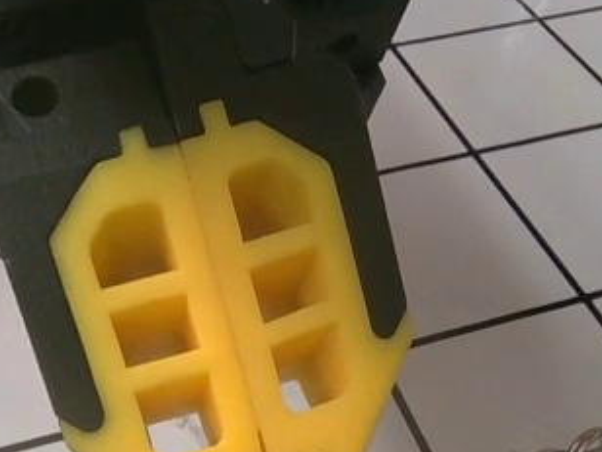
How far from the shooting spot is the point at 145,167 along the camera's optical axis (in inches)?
4.12

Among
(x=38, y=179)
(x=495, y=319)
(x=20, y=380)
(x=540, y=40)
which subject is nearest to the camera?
(x=38, y=179)

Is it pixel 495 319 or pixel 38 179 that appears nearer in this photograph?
pixel 38 179

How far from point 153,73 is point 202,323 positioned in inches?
1.41

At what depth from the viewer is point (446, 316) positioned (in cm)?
33.8

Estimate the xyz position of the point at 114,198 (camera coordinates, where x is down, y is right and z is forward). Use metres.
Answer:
(-0.004, -0.025, 0.103)

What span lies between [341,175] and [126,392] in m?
0.04

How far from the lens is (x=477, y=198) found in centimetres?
39.1

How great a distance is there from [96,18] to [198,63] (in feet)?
0.05

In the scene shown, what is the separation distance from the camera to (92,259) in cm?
10.3

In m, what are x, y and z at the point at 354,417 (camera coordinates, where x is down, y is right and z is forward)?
(0.027, 0.008, 0.110)

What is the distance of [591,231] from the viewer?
0.38 meters

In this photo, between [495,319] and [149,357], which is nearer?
[149,357]

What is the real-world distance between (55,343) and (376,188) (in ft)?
0.16

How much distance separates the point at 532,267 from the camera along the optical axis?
0.36 meters

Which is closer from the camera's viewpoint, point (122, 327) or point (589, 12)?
point (122, 327)

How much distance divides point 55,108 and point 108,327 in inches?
1.23

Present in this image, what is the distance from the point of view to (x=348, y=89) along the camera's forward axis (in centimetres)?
11.4

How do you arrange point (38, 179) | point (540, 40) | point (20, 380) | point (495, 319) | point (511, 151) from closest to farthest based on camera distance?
1. point (38, 179)
2. point (20, 380)
3. point (495, 319)
4. point (511, 151)
5. point (540, 40)

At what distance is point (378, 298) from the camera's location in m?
0.11

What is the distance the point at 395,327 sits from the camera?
113 mm

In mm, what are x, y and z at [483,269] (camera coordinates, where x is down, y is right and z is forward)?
(20, 82, 359)

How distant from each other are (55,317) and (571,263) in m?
0.31
